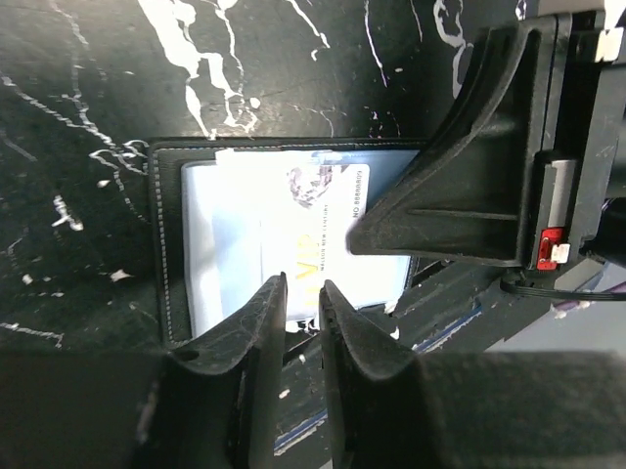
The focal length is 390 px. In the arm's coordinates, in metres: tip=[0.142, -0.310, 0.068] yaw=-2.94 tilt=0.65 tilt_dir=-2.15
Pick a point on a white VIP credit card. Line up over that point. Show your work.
White VIP credit card: at (268, 214)
Spot straight below the gripper: (255, 239)
Gap right in the image ≈ 0.007 m
Gap up in the image ≈ 0.012 m
Image right, in the arm's axes = (cos(yaw), sin(yaw)) = (cos(-2.94), sin(-2.94)) = (-0.980, -0.200)
Image up, in the arm's axes = (-sin(yaw), cos(yaw)) = (0.200, -0.980)
Move = gap right * image right + gap up * image up = 0.007 * (-0.980, -0.200) + 0.012 * (0.200, -0.980) = (-0.004, -0.013) m
Target = tip + move = (0.142, -0.310) + (-0.004, -0.013) = (0.138, -0.323) m
Distance to move = sqrt((-0.004)^2 + (-0.013)^2) = 0.014 m
Lined up already (within 0.02 m)? 0.014 < 0.02, so yes
